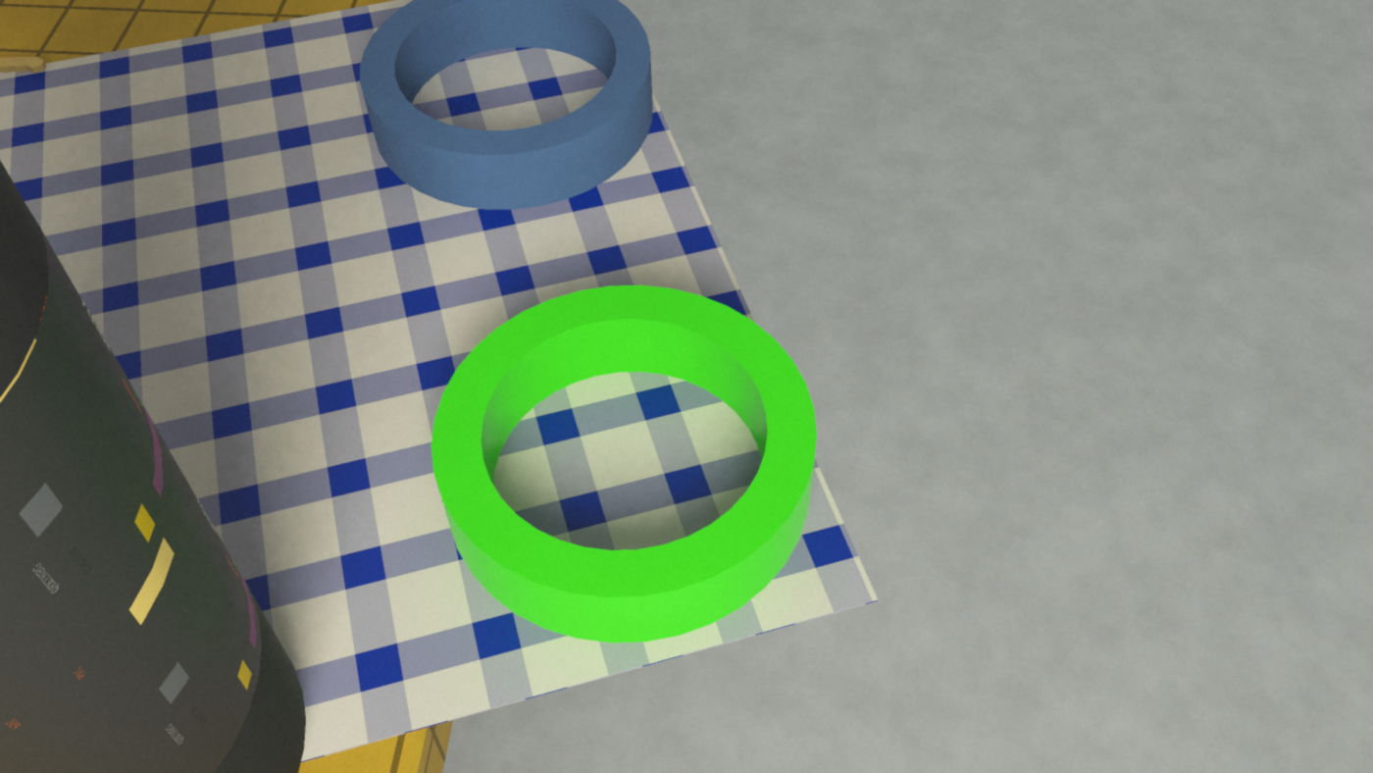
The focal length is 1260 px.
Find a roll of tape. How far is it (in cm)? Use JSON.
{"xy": [518, 154], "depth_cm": 40.2}
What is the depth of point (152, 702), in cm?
23.1
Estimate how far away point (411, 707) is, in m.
0.311
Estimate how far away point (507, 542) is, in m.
0.312
